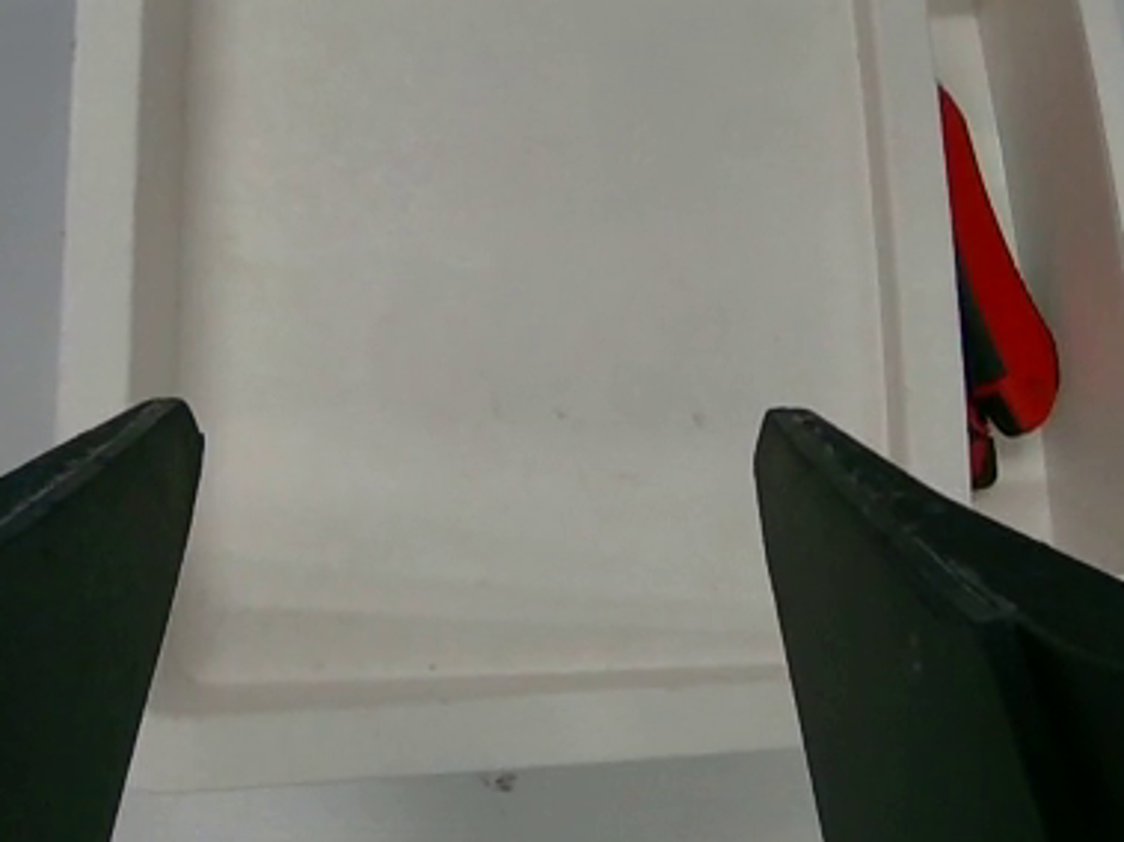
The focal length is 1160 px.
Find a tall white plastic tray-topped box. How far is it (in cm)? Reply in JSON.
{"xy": [505, 161], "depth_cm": 27.5}
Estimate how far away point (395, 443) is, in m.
0.26
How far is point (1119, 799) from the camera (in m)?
0.06
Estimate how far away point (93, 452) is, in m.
0.12
